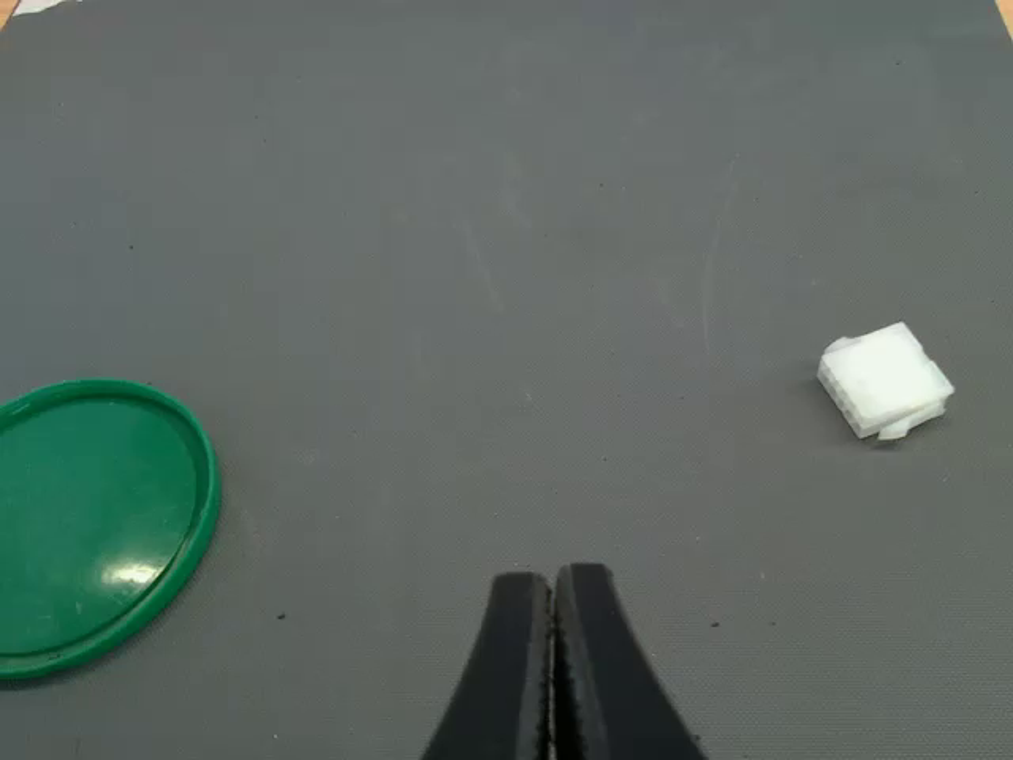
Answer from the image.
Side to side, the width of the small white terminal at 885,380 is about 1 inch.
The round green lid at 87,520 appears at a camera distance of 10 inches.
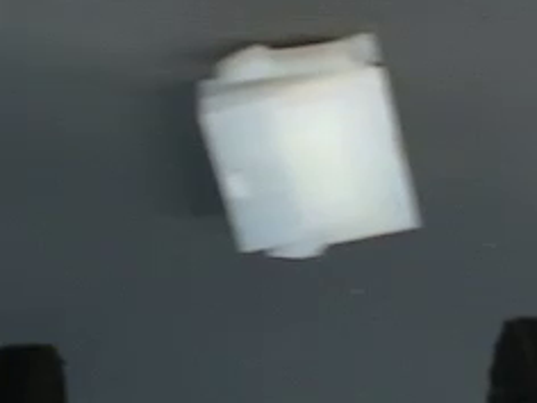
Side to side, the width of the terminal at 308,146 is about 1 inch.
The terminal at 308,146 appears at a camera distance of 7 inches.
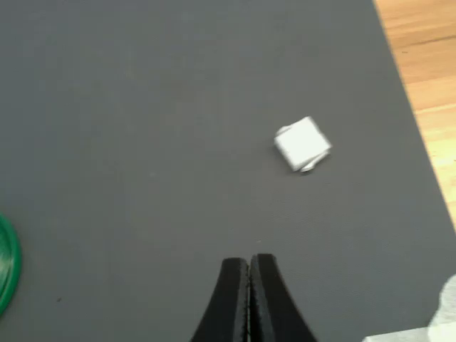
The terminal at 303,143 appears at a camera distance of 10 inches.
